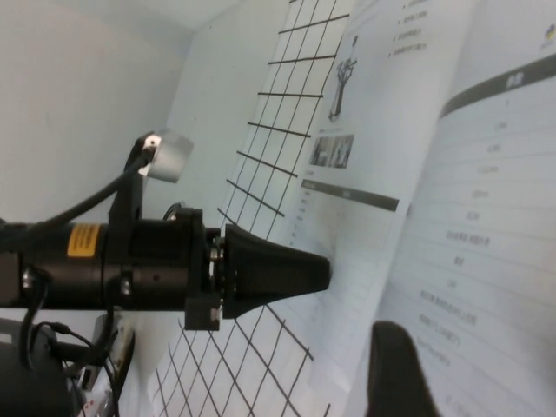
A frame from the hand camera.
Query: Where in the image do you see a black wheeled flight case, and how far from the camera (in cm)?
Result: I can't find the black wheeled flight case in this picture.
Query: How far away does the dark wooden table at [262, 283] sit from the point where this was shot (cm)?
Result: This image doesn't seem to have a dark wooden table in it.
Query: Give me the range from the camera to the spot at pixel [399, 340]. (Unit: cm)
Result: Around 10.5 centimeters.
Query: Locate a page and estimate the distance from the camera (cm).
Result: [486, 217], 25.7 centimeters
